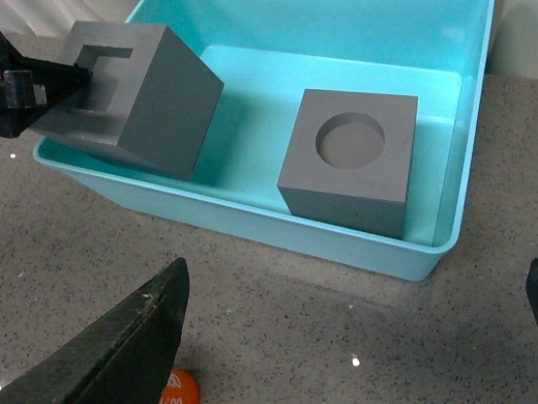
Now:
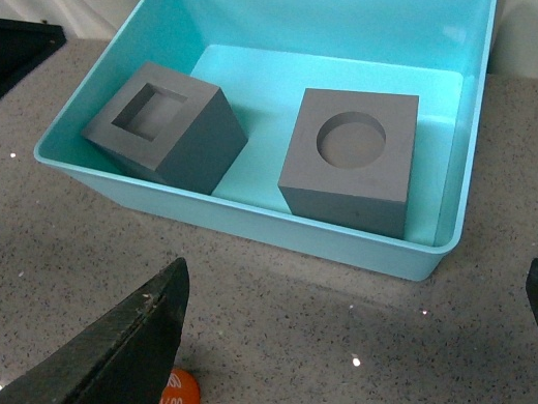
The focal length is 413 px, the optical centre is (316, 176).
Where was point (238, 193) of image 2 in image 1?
[237, 193]
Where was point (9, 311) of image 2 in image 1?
[9, 311]
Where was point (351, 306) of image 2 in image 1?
[350, 306]
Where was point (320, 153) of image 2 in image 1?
[319, 154]
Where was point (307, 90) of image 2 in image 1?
[307, 91]
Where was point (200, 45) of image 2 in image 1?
[199, 45]
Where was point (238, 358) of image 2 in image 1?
[237, 359]
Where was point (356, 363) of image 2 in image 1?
[355, 363]
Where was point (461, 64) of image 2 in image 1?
[460, 65]
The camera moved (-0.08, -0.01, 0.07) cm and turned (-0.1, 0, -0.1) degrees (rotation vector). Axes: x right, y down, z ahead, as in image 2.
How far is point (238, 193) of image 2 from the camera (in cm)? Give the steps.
Match in image 1: (237, 193)
Lens distortion: small
With the camera's turn undone = (237, 193) rotated by (0.1, 0, 0.1) degrees = (237, 192)
Shift in x = 237 - 238 = -1 px, too small to triangulate
Depth ~ 38.6 cm
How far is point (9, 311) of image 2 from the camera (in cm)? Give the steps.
Match in image 1: (9, 311)
Lens distortion: small
With the camera's turn undone = (9, 311) rotated by (0.1, 0, 0.1) degrees = (9, 310)
Shift in y = 310 - 311 = -1 px, too small to triangulate
Depth ~ 36.7 cm
